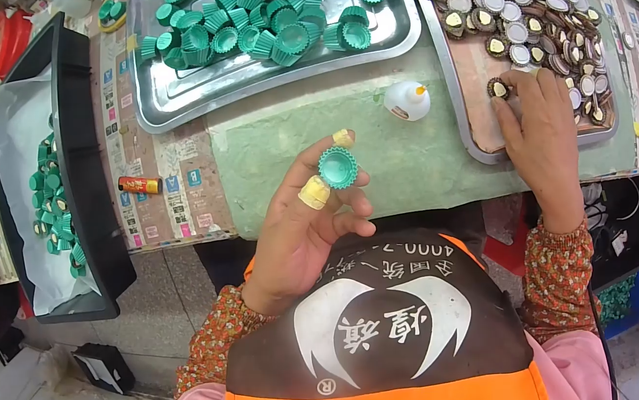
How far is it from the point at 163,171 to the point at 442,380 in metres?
0.393

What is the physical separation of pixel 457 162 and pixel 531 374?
0.765ft

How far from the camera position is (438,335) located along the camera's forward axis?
8.17 inches

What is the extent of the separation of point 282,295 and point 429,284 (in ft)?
0.458

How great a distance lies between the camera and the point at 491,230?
1.090 metres

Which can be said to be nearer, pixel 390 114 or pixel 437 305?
pixel 437 305

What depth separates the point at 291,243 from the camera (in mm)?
239

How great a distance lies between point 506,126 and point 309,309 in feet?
0.865

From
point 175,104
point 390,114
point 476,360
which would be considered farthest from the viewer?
point 175,104

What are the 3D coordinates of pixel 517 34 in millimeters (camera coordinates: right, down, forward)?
(214, -195, 248)

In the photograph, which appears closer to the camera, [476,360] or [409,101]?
[476,360]

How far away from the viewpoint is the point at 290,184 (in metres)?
0.261

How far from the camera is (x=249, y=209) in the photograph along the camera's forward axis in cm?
35.4

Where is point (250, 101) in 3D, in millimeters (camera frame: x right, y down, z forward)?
(-82, -114, 332)

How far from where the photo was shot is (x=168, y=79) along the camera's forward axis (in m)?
0.344

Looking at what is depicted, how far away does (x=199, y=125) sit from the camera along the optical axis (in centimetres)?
34.7

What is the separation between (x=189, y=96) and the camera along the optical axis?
0.339 metres

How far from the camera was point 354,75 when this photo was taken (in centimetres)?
31.0

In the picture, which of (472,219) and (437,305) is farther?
(472,219)

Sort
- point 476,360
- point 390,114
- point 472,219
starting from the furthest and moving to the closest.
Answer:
1. point 472,219
2. point 390,114
3. point 476,360

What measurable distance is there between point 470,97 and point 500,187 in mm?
112

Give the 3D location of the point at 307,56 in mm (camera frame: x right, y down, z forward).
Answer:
(-17, -166, 321)

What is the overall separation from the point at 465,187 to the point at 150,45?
1.435 feet
